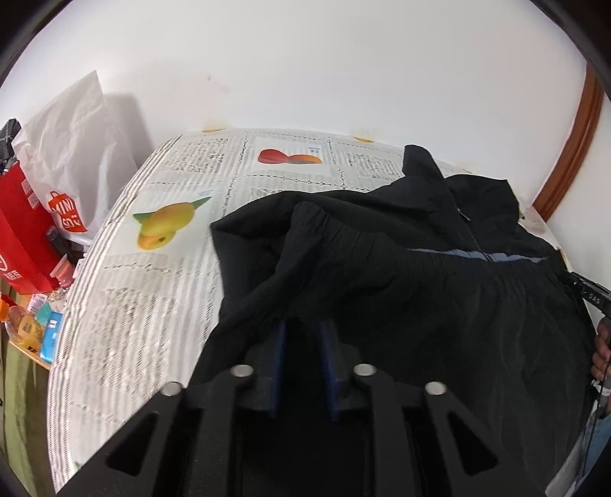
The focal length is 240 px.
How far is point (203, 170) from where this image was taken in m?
0.246

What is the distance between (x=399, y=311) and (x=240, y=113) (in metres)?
0.363

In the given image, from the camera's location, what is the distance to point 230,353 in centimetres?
10.4

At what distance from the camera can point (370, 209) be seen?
19.9 cm

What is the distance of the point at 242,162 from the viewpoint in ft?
0.862

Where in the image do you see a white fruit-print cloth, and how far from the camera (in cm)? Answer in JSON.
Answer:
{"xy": [152, 287], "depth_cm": 15.3}

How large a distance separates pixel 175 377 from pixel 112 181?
355 mm

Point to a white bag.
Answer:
(72,126)

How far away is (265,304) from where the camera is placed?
0.115 meters

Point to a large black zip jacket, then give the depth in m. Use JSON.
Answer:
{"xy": [420, 275], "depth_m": 0.158}

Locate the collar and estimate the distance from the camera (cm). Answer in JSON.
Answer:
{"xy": [420, 164], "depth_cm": 22.6}

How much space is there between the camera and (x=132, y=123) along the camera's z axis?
0.285 meters

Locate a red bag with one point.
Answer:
(27,229)

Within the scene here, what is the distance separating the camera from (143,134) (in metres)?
0.308

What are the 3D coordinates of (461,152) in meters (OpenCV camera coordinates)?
(0.335, -0.233, 0.368)

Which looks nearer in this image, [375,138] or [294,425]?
[294,425]

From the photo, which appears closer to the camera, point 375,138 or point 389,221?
point 389,221

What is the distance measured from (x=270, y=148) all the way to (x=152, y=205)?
172mm

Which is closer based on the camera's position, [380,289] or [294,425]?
[294,425]

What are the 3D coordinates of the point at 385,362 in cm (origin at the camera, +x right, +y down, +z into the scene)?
(5.1, 5.9, 12.8)

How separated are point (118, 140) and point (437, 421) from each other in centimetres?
47.7

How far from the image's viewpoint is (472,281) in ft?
0.556
